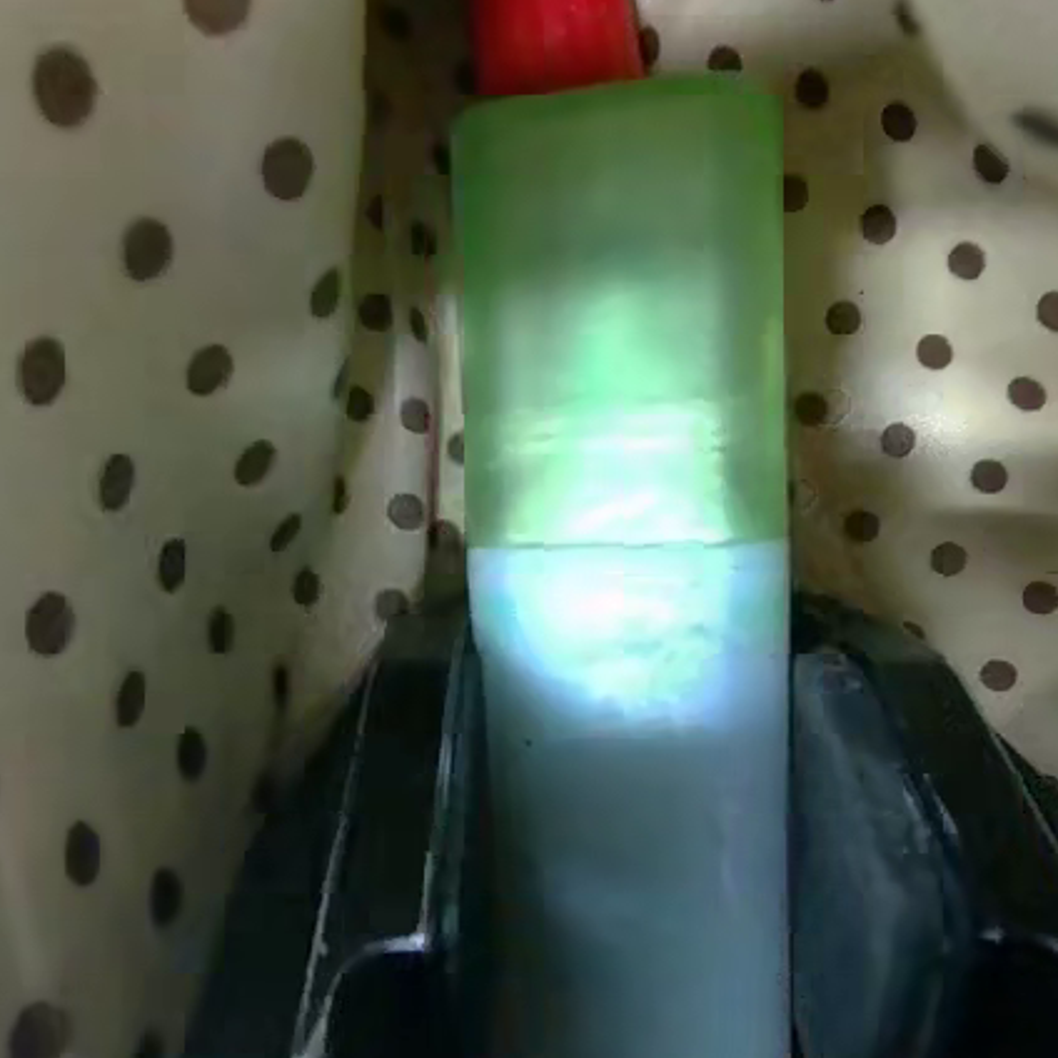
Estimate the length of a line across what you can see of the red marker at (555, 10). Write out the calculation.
Real span ≈ 1.4 cm
Edges: (470, 17), (632, 5)
Span in the image = √((632 − 470)² + (17 − 5)²) = 162 px
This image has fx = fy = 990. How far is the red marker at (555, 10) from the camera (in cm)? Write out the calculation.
Depth = focal length × real span ÷ span in the image = 990 × 1.4 ÷ 162 = 8.6 cm
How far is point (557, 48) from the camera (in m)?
0.084
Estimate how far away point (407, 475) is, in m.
0.096
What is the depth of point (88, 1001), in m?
0.067
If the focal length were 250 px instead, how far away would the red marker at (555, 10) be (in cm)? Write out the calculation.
Depth = focal length × real span ÷ span in the image = 250 × 1.4 ÷ 162 = 2.2 cm
